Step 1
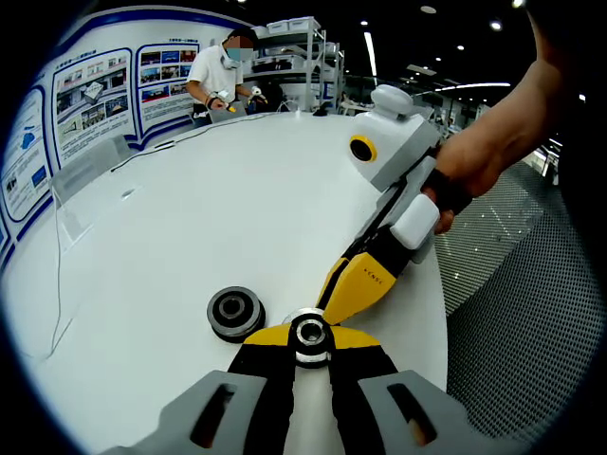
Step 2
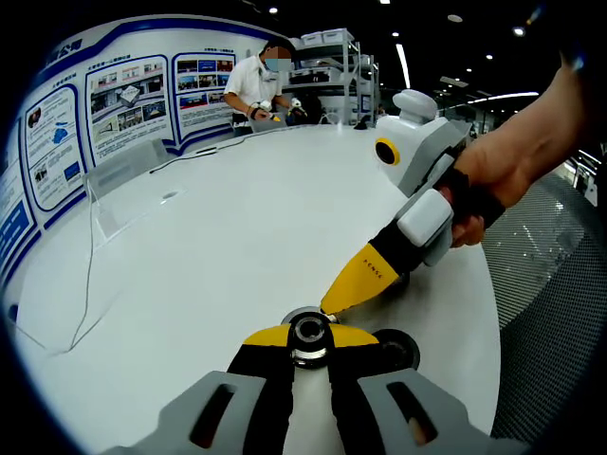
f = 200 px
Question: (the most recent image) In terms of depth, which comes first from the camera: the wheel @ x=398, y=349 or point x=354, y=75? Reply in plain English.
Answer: It's the wheel @ x=398, y=349.

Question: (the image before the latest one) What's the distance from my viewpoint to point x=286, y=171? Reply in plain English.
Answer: About 37.4 centimetres.

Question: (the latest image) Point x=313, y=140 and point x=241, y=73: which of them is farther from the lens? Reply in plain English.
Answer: That would be point x=241, y=73.

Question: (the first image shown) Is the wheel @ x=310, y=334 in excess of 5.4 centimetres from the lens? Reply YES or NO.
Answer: YES

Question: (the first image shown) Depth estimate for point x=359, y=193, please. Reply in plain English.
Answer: Roughly 31.4 centimetres from the viewpoint.

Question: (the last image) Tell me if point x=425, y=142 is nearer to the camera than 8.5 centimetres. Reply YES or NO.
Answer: NO

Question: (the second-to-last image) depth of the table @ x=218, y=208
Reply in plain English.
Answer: Roughly 26.4 centimetres from the viewpoint.

